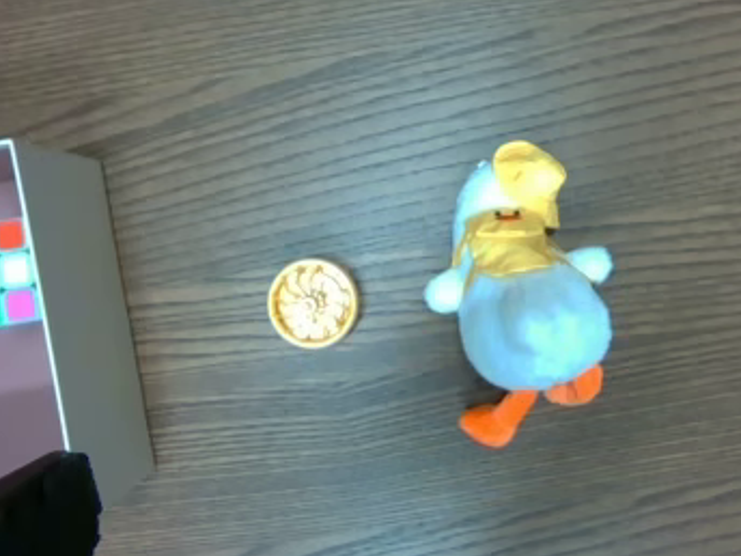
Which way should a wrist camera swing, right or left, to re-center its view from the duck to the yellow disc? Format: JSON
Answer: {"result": "left"}
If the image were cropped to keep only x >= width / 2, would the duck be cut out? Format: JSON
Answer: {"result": "no"}
